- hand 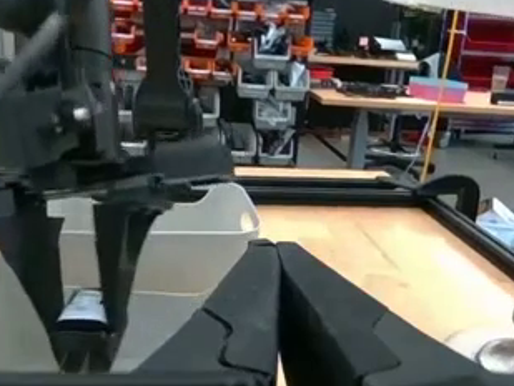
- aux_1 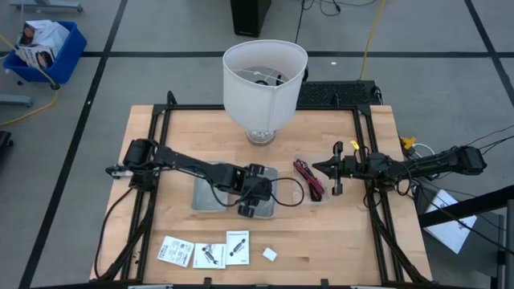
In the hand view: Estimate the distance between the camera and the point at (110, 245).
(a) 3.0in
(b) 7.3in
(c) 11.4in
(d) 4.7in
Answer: c
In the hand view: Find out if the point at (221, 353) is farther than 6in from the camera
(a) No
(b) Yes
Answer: a
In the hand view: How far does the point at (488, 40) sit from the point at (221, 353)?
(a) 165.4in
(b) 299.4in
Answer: a
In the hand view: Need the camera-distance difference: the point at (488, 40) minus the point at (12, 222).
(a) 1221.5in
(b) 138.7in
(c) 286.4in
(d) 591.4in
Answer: b
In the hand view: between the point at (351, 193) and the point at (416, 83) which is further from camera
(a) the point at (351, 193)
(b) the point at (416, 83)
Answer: b
